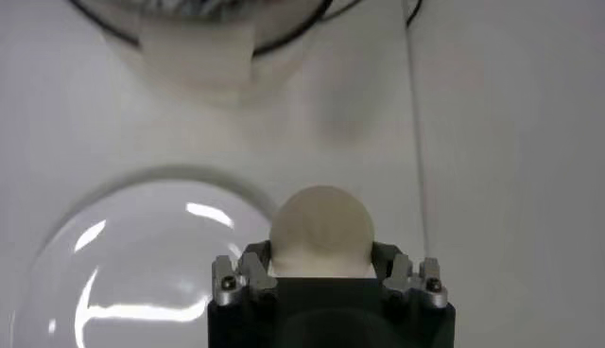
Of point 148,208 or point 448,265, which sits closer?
point 148,208

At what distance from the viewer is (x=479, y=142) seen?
0.486 m

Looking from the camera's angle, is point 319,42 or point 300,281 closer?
point 300,281

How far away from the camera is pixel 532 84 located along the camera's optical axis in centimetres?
52.2

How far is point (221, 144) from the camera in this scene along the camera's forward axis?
41.4 centimetres

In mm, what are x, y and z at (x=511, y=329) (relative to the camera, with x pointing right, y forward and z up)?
(305, 454, -228)

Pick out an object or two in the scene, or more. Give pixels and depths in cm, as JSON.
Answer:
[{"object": "plate", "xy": [123, 273], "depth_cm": 36.9}]

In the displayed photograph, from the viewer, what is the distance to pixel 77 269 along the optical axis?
1.162ft

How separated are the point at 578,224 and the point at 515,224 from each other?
0.120m

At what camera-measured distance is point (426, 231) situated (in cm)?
45.3

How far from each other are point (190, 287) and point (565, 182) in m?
0.601

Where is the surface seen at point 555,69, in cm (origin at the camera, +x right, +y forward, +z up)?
(43.5, 53.5, 18.5)

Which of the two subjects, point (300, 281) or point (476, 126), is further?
point (476, 126)

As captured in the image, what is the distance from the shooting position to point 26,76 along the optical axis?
378 mm

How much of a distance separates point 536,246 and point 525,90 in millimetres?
257

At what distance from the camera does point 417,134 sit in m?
0.469

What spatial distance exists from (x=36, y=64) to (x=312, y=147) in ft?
1.186

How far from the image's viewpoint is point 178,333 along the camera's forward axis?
14.72 inches
